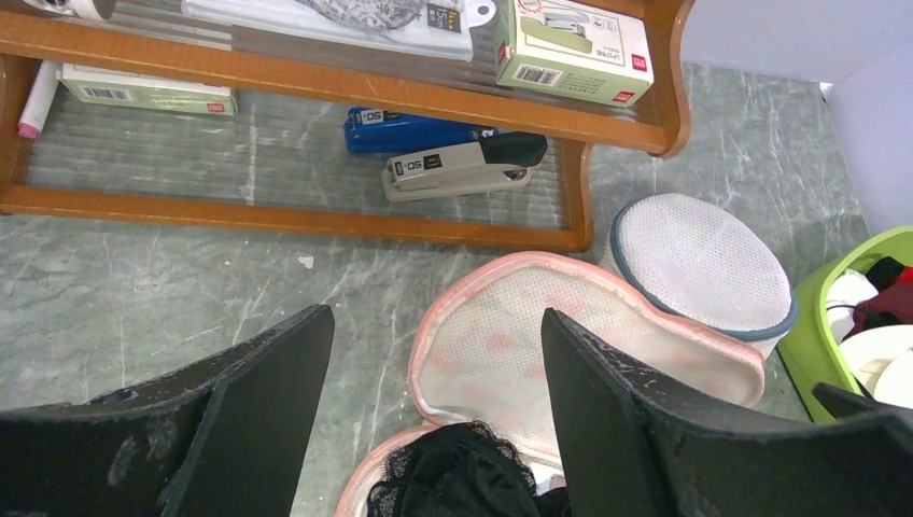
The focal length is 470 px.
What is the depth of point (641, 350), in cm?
37.6
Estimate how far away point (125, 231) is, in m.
0.366
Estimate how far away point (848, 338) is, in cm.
50.0
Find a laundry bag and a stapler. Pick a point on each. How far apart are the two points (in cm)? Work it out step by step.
Laundry bag: at (686, 252), depth ~ 40.8 cm
Stapler: at (486, 166), depth ~ 41.5 cm
Offset across the image ~ 19.2 cm
Depth offset = 41.5 - 40.8 = 0.7 cm
Straight-line distance = sqrt(offset across the image**2 + depth offset**2) = sqrt(19.2**2 + 0.7**2) = 19.2 cm
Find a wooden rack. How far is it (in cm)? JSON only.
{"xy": [274, 64], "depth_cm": 26.9}
